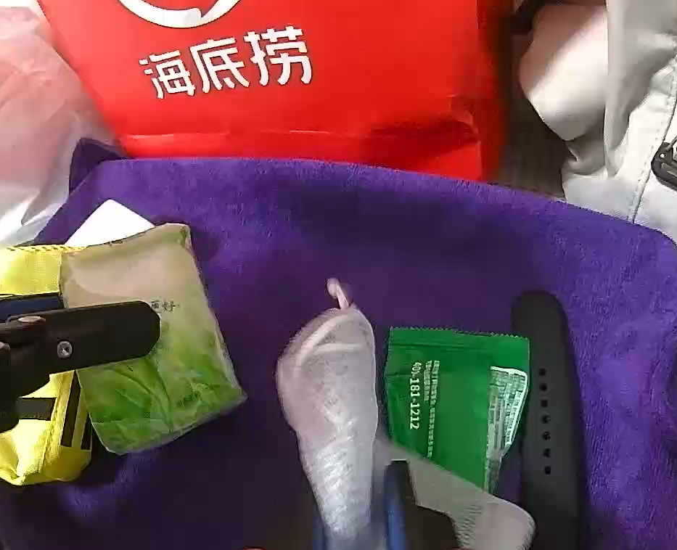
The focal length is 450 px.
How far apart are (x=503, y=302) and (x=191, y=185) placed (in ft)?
0.567

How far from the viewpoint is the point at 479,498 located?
0.370 ft

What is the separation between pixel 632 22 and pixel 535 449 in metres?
0.160

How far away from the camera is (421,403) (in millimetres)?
151

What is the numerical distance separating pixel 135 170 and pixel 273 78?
121 millimetres

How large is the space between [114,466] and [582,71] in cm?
25.4

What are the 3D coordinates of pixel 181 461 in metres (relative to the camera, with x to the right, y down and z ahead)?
(-0.064, 0.072, 0.160)

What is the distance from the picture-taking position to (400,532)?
7.6 centimetres

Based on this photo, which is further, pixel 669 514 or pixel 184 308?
pixel 184 308

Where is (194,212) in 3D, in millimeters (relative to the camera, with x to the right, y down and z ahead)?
(-79, -37, 240)

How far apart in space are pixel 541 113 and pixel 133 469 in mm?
226

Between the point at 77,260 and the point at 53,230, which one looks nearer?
the point at 77,260

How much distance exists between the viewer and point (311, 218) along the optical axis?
214 millimetres

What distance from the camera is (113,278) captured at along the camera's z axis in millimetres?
144

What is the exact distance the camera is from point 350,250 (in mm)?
206

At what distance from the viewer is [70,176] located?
0.272 m

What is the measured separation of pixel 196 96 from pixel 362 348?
0.162m

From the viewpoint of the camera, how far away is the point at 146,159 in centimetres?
25.1

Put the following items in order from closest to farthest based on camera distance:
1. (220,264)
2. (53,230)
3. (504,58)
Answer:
1. (504,58)
2. (220,264)
3. (53,230)

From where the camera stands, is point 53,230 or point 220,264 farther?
point 53,230

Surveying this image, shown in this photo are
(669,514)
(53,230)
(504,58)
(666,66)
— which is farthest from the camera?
(53,230)

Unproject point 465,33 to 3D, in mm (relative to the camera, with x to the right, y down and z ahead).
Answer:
(43, -89, 141)

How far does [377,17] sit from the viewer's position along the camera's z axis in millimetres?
145
